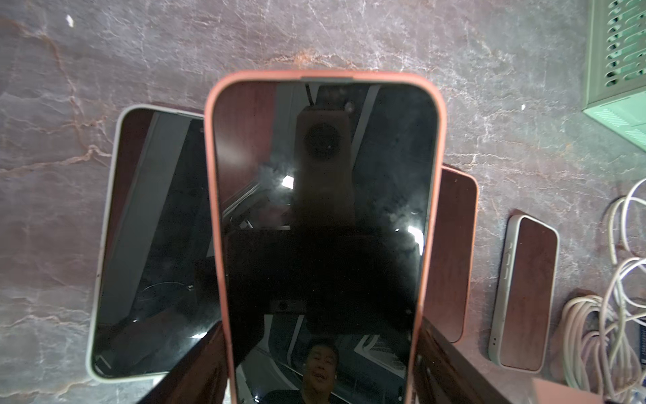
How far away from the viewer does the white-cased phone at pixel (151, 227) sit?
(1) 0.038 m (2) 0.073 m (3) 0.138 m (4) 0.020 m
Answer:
(3) 0.138 m
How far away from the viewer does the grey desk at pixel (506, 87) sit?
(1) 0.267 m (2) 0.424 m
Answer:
(1) 0.267 m
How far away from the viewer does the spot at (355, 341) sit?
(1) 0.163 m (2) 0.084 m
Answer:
(2) 0.084 m
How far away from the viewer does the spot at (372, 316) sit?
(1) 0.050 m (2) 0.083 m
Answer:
(2) 0.083 m
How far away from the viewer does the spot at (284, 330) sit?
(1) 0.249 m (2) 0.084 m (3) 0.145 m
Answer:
(2) 0.084 m
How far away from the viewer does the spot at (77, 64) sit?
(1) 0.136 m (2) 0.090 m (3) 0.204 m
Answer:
(1) 0.136 m
